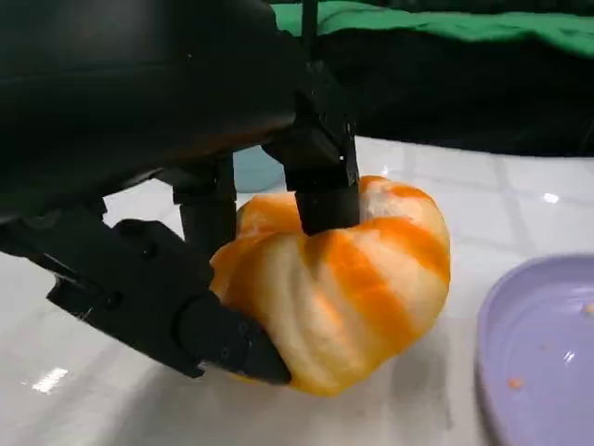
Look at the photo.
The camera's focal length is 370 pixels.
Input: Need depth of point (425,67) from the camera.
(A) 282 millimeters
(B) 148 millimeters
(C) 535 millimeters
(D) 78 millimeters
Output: (C) 535 millimeters
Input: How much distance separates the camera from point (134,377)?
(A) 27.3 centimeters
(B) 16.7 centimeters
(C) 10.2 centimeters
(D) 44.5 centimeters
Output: (B) 16.7 centimeters
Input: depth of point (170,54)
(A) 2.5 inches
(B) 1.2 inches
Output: (A) 2.5 inches
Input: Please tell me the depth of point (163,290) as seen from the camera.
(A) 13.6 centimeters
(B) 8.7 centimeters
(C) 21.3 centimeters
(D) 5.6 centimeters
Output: (B) 8.7 centimeters
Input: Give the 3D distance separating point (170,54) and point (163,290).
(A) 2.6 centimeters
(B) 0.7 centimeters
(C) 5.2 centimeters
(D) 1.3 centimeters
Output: (C) 5.2 centimeters
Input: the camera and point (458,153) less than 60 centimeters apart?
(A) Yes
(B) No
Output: (A) Yes
